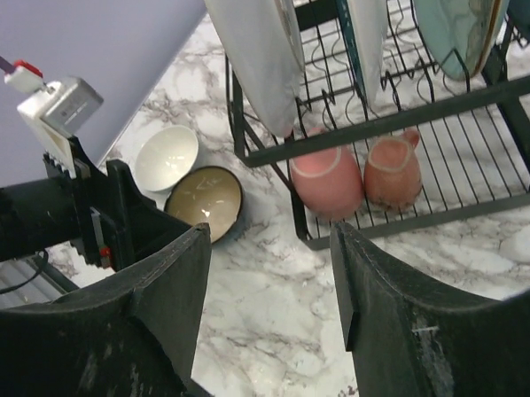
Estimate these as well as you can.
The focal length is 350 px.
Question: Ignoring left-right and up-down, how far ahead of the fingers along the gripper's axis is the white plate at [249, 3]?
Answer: 4.3 inches.

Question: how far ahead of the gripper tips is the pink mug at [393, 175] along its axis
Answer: 6.4 inches.

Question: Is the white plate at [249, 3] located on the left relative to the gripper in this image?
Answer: Yes.

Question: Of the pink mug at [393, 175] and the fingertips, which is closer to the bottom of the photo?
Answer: The fingertips.

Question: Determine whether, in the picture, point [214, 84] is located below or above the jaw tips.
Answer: Above.

